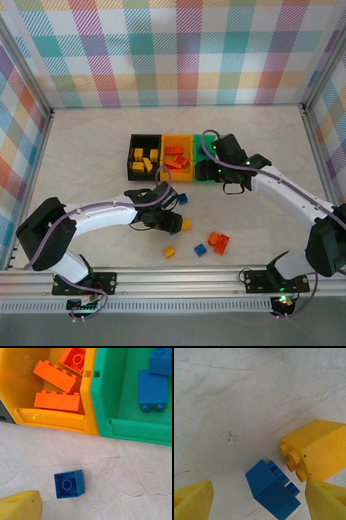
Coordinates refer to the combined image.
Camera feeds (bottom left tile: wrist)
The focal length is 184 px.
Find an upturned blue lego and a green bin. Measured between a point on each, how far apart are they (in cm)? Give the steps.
Upturned blue lego: at (69, 483), depth: about 24.0 cm
Green bin: at (163, 434), depth: about 18.6 cm
Gap across the image: about 12.6 cm
Depth gap = 24.0 - 18.6 = 5.4 cm
Distance = sqrt(gap across the image^2 + depth gap^2) = sqrt(12.6^2 + 5.4^2) = 13.7 cm
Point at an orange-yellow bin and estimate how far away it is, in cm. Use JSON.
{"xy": [42, 417], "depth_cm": 22.5}
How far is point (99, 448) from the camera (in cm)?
24.8
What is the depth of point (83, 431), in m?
0.217
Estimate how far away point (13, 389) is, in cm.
22.3
